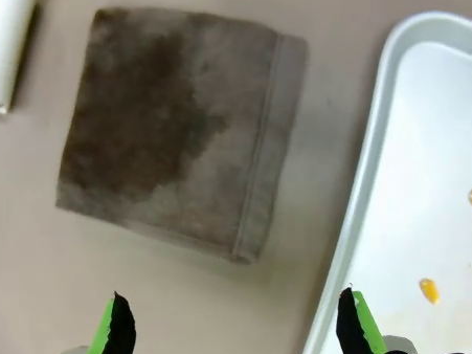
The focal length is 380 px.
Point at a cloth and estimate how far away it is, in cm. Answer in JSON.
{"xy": [172, 129], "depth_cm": 26.6}
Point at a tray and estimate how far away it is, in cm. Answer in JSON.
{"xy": [409, 192], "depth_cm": 24.6}
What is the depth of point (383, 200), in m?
0.249
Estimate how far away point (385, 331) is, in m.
0.257
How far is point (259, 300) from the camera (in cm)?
27.7
